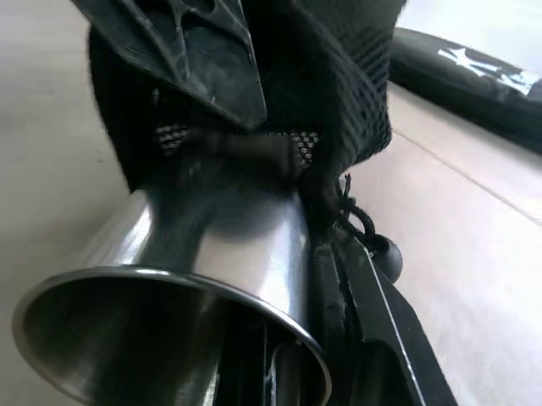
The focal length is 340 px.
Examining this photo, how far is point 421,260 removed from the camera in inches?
6.39

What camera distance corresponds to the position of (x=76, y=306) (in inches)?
2.64

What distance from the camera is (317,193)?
8.4cm

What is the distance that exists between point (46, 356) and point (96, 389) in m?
0.013

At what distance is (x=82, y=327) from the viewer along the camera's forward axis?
6.9 cm

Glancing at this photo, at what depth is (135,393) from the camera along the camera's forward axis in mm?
73

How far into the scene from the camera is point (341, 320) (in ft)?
0.202

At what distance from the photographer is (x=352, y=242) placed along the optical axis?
0.077 meters

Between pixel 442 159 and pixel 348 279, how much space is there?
24.1 centimetres

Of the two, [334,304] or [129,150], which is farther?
[129,150]

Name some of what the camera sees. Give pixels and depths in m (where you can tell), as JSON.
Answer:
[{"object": "pouch", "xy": [331, 93]}, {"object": "cup", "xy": [195, 279], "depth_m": 0.054}]

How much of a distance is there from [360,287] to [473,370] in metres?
0.092

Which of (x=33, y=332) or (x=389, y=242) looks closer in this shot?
(x=33, y=332)

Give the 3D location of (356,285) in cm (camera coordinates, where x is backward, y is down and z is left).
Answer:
(-6.4, 1.6, -1.7)

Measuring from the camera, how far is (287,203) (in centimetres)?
7.7

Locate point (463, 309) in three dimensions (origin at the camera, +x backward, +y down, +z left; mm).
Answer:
(-142, 46, -86)
